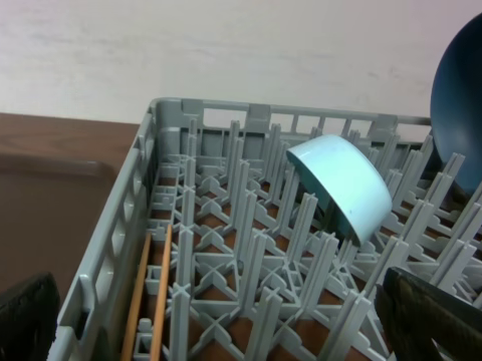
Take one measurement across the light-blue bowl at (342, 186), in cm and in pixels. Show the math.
Physical size: about 10.0 cm
Edges: (319, 137), (368, 236)
Size in pixels = sqrt((368 - 319)^2 + (236 - 137)^2) = 110 px
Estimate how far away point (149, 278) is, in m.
0.29
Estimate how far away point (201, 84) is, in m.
0.57
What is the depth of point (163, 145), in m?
0.46
